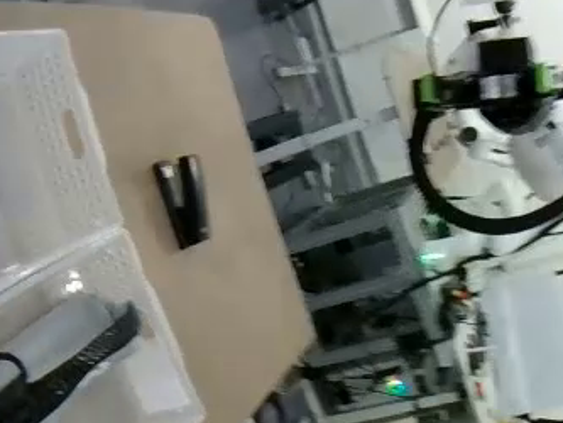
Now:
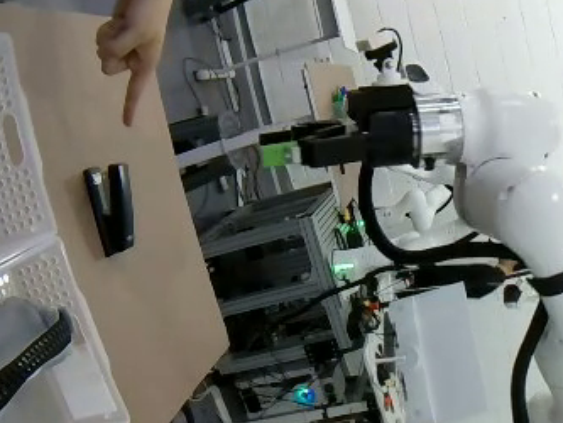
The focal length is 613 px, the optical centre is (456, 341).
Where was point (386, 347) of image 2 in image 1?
[477, 337]
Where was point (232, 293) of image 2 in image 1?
[321, 287]
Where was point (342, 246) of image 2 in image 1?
[431, 236]
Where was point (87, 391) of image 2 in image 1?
[158, 385]
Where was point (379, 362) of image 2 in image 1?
[470, 352]
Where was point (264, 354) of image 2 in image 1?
[354, 346]
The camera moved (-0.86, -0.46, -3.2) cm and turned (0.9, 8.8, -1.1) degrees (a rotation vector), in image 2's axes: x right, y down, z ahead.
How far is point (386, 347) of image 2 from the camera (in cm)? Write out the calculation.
In image 1: (477, 337)
Lens distortion: small
With the camera's turn undone = (477, 337) rotated by (-0.9, -8.8, 1.1) degrees = (382, 346)
Parallax in x = 382 - 386 = -4 px, too small to triangulate
Depth by eye ~ 278.6 cm
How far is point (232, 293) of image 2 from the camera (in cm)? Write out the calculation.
In image 1: (321, 287)
Lens distortion: too large to triangulate
Depth by eye ~ 260.4 cm
